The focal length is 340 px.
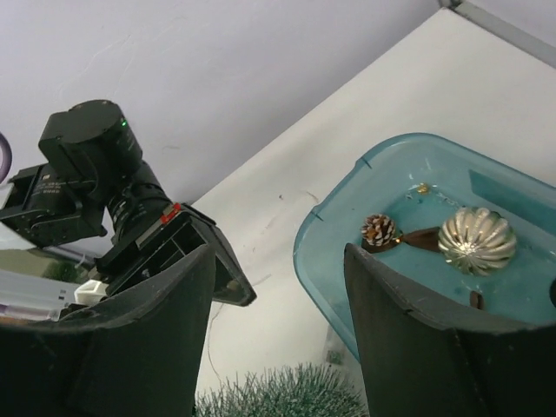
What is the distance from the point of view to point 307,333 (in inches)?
19.19

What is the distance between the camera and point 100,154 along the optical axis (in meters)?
0.281

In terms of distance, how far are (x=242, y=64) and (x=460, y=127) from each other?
1.299 feet

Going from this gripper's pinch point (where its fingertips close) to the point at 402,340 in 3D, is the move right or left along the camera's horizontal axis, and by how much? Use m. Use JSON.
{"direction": "right", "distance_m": 0.029}

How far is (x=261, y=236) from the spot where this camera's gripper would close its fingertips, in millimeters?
478

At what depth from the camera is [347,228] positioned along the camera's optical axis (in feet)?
1.634

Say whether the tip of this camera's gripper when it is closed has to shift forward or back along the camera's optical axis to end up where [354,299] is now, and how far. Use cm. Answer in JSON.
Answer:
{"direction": "back", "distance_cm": 2.3}

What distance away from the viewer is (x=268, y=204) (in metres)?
0.651

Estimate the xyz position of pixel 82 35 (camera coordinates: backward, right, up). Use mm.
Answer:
(-536, -319, 280)

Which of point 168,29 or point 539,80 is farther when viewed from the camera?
point 168,29

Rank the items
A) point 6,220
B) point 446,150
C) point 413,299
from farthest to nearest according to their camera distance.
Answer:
point 446,150, point 6,220, point 413,299

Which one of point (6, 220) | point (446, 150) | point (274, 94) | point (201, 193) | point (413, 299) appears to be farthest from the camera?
point (201, 193)

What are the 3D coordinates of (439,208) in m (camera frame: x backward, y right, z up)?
(-0.455, 0.212, 0.003)

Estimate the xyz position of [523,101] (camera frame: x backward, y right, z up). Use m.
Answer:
(-0.456, 0.328, 0.148)

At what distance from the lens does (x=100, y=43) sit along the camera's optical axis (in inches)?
21.72

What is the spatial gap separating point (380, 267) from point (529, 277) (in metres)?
0.349

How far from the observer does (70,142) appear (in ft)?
0.874

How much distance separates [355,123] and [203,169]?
0.373 metres

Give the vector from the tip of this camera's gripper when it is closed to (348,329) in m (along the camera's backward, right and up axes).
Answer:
(-0.225, 0.075, -0.115)

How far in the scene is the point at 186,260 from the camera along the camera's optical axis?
0.390 ft

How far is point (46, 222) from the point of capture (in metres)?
0.314

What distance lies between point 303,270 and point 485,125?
12.83 inches

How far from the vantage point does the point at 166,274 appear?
0.345 ft

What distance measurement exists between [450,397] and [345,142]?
57.5 centimetres

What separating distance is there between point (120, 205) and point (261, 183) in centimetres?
40.0

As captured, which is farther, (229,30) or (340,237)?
(229,30)

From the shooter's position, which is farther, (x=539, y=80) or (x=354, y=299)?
(x=539, y=80)
